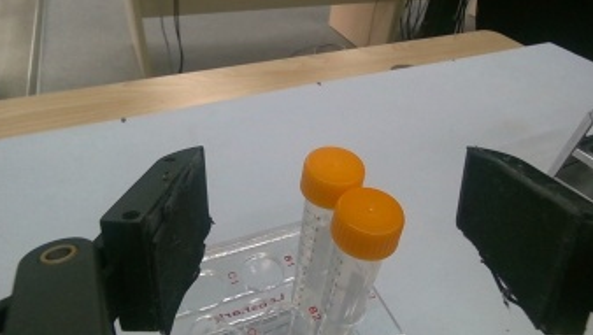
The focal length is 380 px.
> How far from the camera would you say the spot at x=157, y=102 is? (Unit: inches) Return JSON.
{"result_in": 15.6}
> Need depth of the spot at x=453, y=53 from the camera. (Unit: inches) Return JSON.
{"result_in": 21.9}
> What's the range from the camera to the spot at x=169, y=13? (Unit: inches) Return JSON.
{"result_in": 54.6}
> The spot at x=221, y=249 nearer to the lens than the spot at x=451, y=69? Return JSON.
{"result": true}
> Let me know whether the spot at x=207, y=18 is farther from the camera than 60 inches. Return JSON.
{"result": true}
